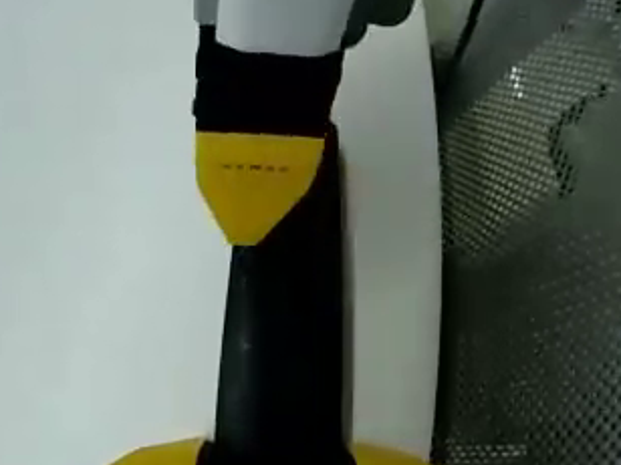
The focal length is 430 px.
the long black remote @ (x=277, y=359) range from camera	130 mm
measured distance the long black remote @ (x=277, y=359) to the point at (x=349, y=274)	43 mm
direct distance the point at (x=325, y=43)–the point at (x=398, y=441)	124 mm
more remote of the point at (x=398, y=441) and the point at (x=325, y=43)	the point at (x=398, y=441)
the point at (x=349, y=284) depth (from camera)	154 mm
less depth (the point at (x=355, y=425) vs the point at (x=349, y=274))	the point at (x=355, y=425)
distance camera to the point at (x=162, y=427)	126 mm
